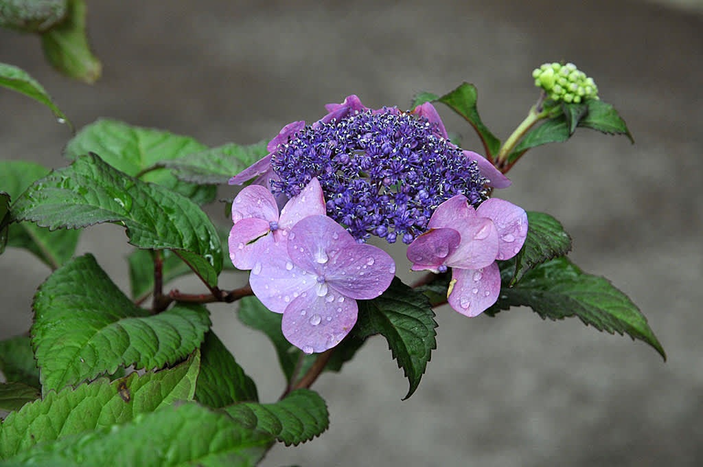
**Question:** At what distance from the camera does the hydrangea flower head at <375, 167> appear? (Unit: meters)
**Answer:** 0.326

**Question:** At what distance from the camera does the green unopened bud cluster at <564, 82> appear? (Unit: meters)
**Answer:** 0.391

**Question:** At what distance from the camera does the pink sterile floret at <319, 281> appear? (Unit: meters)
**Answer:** 0.313

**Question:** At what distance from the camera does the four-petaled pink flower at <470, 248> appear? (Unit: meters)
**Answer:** 0.319

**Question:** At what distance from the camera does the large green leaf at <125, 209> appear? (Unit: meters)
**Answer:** 0.358

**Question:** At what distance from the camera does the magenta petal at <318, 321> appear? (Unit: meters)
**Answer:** 0.315

